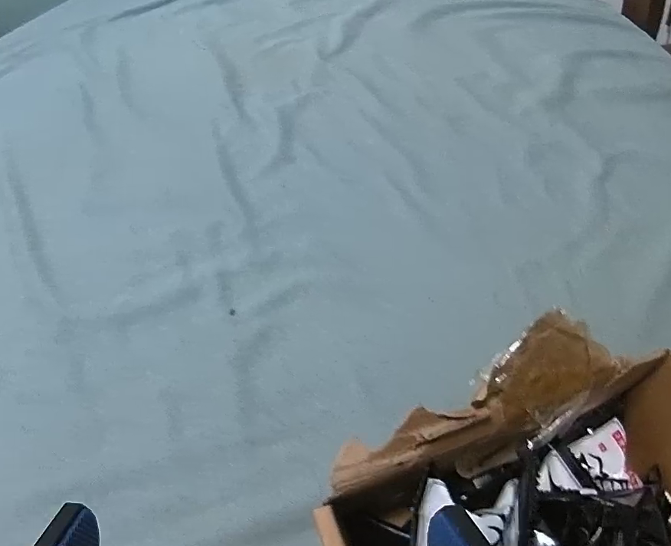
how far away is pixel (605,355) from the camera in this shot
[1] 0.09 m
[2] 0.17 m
2
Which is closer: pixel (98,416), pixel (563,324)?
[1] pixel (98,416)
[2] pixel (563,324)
2
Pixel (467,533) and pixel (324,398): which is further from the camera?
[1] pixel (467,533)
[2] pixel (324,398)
2
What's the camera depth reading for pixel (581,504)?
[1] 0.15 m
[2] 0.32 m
1
